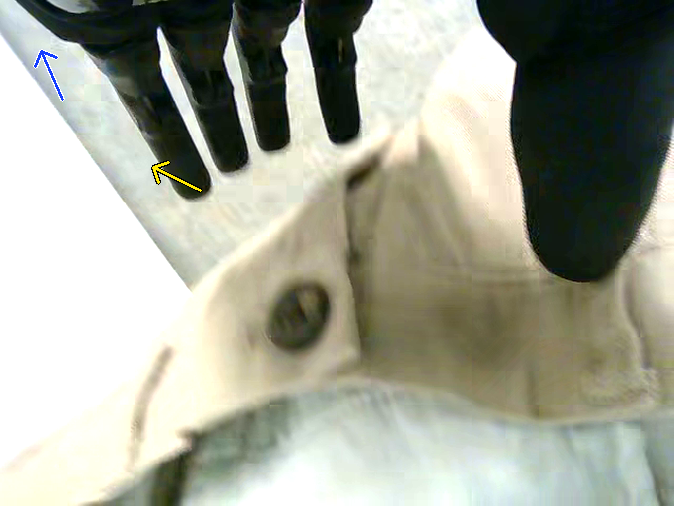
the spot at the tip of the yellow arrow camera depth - 550 millimetres.
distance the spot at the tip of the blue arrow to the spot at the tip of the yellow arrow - 185 millimetres.
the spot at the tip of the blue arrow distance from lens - 507 millimetres.
